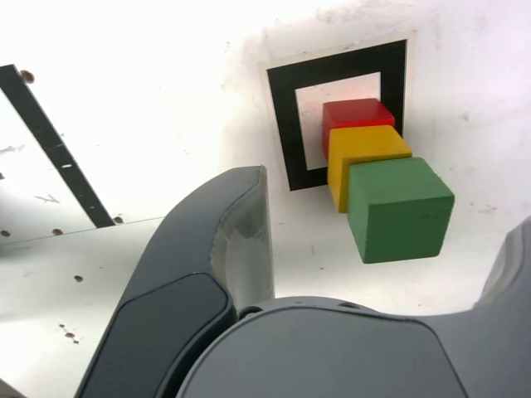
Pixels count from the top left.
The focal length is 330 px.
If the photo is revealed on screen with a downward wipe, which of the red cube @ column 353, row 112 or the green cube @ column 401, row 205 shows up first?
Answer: The red cube.
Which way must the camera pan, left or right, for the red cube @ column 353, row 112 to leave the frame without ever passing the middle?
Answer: Left.
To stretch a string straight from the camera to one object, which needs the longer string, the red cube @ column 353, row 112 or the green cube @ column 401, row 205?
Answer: The red cube.
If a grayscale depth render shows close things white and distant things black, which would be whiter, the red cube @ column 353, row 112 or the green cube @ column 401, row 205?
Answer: The green cube.
